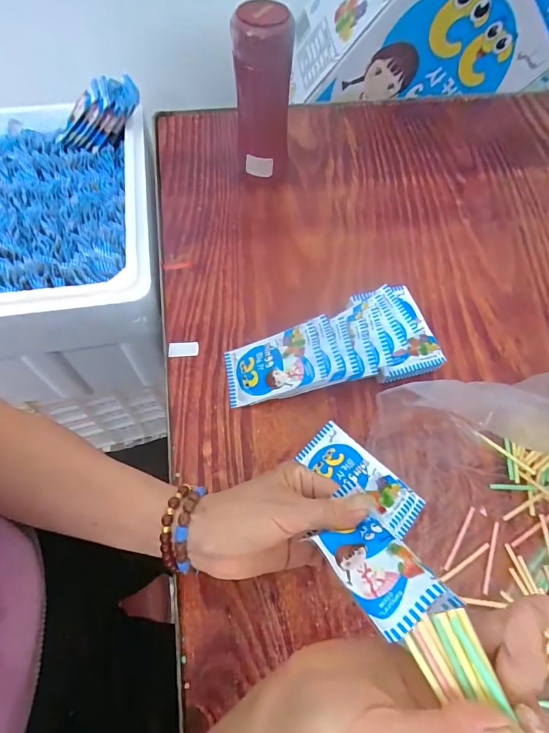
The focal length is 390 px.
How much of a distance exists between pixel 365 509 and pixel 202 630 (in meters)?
0.176

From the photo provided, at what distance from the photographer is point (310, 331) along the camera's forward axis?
39.7 centimetres

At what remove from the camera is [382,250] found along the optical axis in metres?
0.500

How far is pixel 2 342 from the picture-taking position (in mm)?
458

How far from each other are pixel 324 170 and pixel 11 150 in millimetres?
488

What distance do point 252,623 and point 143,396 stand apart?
600 millimetres

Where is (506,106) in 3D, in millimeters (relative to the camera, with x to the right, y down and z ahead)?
(394, -441, 660)

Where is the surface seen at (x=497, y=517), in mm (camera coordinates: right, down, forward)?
(204, 138, 355)

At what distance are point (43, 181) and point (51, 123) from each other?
0.104 m

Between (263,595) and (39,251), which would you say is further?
(39,251)

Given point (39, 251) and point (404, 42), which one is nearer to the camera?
point (39, 251)

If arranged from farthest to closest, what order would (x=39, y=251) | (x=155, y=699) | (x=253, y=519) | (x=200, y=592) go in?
(x=39, y=251)
(x=155, y=699)
(x=200, y=592)
(x=253, y=519)

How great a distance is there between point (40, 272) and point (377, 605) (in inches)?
19.51

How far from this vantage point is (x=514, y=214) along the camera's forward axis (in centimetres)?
54.9

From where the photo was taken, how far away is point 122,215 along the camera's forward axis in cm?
51.8

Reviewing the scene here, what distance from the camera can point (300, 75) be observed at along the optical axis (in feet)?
2.259

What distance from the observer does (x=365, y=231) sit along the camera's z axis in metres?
0.517

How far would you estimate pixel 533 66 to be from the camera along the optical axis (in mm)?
643

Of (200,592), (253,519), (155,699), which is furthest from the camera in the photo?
(155,699)

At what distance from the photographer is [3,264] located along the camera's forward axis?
0.476 m

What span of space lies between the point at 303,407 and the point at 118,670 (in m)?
0.338

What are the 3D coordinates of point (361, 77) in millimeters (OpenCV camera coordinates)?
(142, -474, 638)

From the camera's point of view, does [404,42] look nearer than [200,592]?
No
